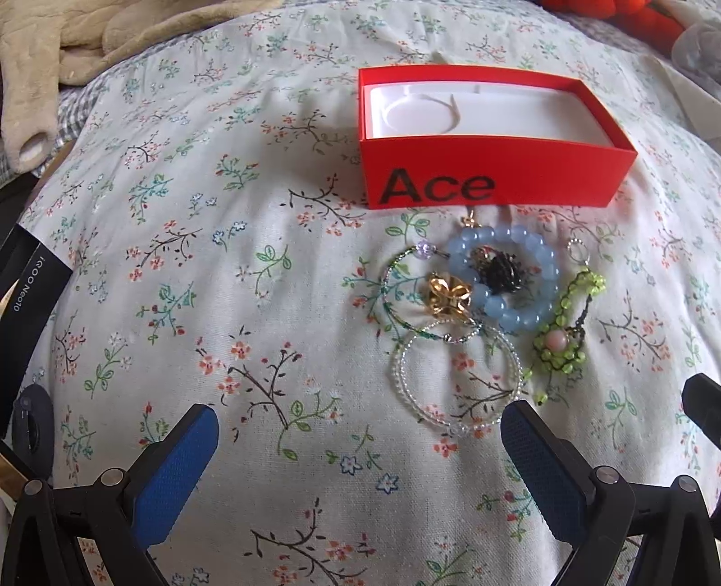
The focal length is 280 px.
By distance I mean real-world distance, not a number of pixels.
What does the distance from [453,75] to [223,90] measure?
10.08 inches

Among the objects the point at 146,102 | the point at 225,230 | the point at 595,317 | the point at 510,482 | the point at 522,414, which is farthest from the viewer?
the point at 146,102

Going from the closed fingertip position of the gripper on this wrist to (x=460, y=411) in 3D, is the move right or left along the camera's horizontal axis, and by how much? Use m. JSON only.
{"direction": "right", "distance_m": 0.047}

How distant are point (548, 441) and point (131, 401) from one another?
0.650 feet

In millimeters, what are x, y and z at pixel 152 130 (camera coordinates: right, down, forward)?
(-217, -180, 257)

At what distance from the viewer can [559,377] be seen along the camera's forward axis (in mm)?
141

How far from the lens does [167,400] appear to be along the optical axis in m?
0.148

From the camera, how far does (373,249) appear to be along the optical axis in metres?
0.183

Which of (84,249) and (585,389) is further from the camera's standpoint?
(84,249)

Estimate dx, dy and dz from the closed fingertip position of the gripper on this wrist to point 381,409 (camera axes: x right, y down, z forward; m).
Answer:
(0.010, 0.014, 0.014)

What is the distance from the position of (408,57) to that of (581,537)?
0.436 metres

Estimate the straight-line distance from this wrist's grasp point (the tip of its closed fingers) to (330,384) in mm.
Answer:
25

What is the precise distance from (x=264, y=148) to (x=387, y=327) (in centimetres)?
17.4

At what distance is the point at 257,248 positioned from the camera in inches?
7.39

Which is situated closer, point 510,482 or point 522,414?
point 522,414

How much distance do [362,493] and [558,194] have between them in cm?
20.6

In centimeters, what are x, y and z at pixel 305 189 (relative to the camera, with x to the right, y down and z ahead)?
(-3.7, -7.5, 20.7)

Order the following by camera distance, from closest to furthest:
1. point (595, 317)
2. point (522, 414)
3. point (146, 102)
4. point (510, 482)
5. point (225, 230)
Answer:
point (522, 414) → point (510, 482) → point (595, 317) → point (225, 230) → point (146, 102)

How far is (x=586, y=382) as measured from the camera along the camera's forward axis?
136 millimetres

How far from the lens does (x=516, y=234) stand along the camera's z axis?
0.545ft

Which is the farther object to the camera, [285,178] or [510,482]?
[285,178]

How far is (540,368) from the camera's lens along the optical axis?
145 mm

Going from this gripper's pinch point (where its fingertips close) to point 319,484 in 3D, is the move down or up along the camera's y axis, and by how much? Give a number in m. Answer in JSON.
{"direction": "down", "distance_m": 0.046}

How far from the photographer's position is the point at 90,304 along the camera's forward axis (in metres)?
0.177

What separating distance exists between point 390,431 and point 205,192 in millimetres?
203

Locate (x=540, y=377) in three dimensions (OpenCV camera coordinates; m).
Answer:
(0.090, 0.038, 0.143)

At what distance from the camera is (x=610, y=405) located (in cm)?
12.7
